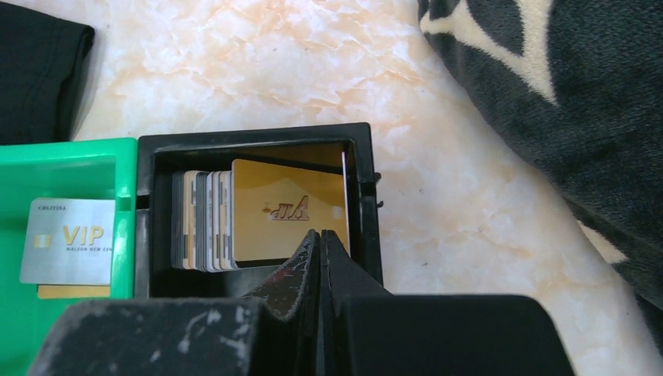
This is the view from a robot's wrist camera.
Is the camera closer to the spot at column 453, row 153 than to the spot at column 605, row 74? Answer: no
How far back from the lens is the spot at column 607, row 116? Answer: Close to 14.3 cm.
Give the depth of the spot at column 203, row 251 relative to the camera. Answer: It's roughly 17.6 cm from the lens.
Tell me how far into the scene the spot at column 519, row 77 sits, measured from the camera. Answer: It's 17.4 cm away.
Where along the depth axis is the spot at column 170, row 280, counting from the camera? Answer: Looks like 17.8 cm.
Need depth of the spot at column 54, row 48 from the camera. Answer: About 25.3 cm.
